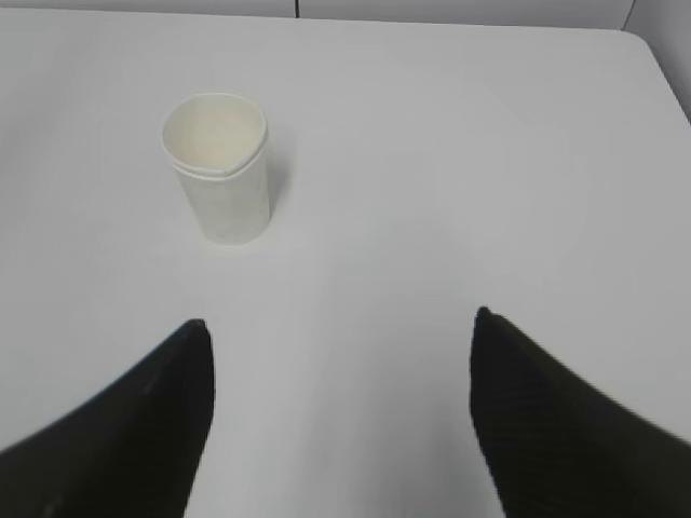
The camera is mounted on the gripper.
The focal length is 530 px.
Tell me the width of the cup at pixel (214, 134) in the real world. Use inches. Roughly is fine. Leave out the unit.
2
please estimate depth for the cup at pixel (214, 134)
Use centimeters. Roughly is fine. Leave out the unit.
38
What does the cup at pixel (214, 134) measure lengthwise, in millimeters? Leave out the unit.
103
